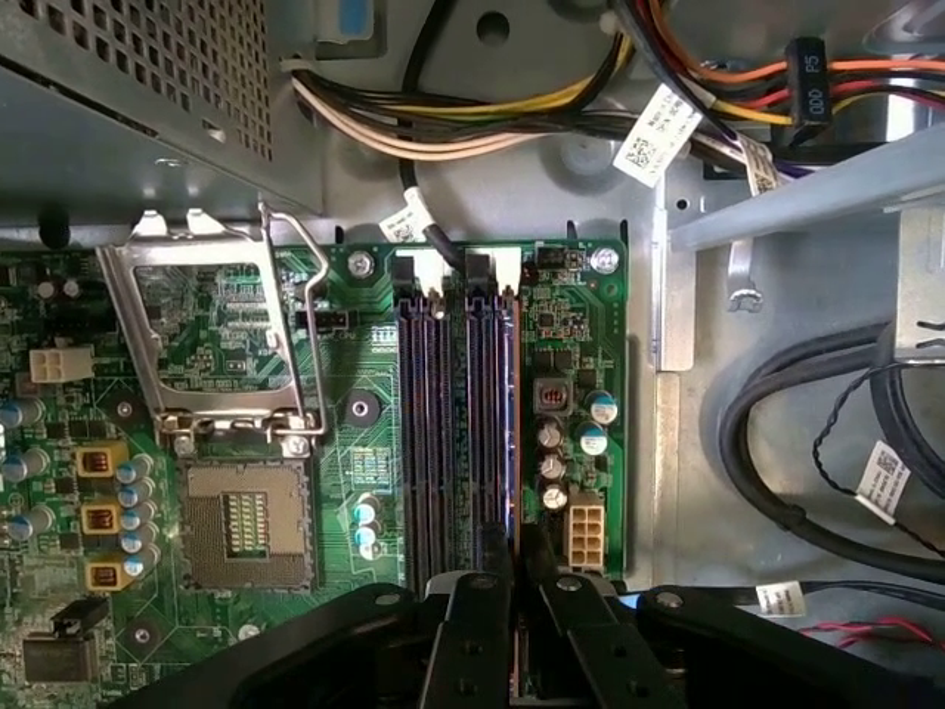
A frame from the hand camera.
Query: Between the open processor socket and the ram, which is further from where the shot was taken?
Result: open processor socket
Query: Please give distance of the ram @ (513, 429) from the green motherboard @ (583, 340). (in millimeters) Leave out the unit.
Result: 37
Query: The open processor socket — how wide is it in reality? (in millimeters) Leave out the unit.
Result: 39
